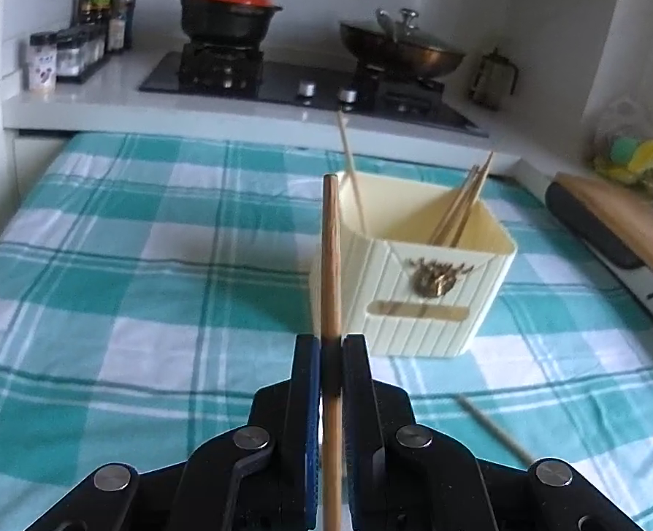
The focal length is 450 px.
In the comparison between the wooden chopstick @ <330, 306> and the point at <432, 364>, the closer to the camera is the wooden chopstick @ <330, 306>.
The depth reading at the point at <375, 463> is 0.07 m.
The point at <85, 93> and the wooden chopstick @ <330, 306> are 0.79 m apart.
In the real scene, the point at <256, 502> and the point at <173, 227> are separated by 0.49 m, point to point.
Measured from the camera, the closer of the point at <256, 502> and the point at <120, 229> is the point at <256, 502>.
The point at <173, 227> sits 0.52 m from the camera.
